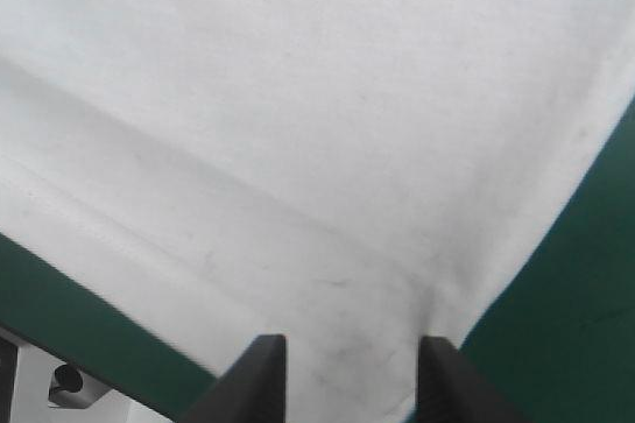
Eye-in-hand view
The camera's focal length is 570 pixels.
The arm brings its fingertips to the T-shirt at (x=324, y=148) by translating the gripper one centimetre to the left, four centimetres up and four centimetres forward.
